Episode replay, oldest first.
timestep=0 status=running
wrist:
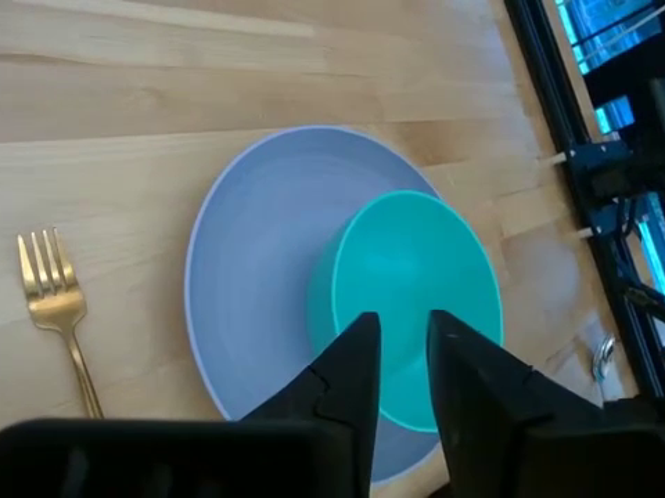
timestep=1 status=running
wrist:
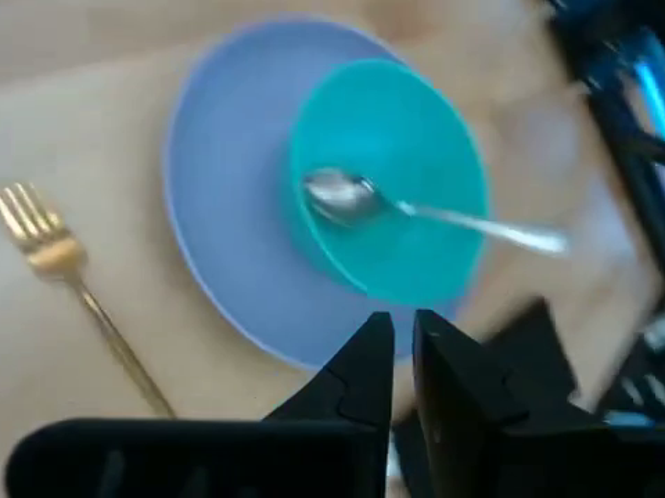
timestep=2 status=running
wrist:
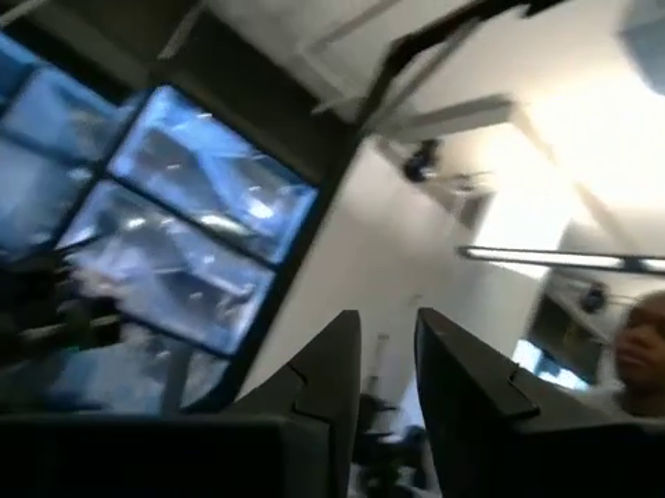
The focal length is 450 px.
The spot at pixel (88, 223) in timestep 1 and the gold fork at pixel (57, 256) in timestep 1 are 24 millimeters apart.
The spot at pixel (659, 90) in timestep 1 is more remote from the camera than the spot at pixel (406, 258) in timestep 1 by 367 millimeters.
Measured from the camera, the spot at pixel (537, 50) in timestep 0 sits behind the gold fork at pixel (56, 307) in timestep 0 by 385 millimeters.
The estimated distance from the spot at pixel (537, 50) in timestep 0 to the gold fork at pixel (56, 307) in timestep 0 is 657 millimeters.
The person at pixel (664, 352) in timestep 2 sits 716 millimeters from the camera.
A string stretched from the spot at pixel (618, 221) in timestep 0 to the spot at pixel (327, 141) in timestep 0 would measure 490 millimeters.
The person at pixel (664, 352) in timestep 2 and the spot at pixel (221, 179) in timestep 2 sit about 1944 millimeters from each other.
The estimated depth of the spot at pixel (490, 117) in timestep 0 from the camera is 532 millimeters.
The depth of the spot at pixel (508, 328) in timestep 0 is 459 millimeters.
